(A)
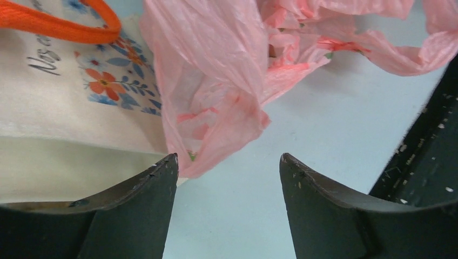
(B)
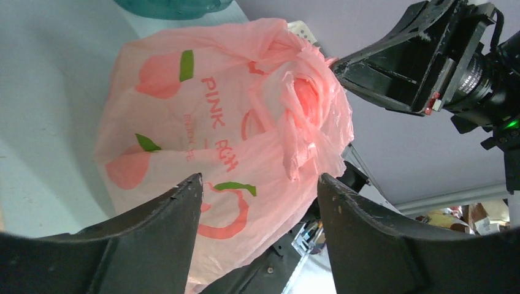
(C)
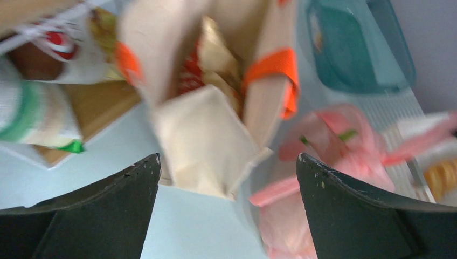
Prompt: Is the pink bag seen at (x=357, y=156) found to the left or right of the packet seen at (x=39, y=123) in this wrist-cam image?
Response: right

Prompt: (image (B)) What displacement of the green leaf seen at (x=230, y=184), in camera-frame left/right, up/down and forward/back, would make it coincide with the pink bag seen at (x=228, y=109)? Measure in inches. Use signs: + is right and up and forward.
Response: (-0.4, 2.9, 2.4)

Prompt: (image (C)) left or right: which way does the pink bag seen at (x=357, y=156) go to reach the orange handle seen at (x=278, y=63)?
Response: left

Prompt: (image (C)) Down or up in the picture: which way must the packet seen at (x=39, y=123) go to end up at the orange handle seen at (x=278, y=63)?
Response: up

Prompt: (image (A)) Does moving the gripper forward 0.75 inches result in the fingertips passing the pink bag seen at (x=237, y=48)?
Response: No

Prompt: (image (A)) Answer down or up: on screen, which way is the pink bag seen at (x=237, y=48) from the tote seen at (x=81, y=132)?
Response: up

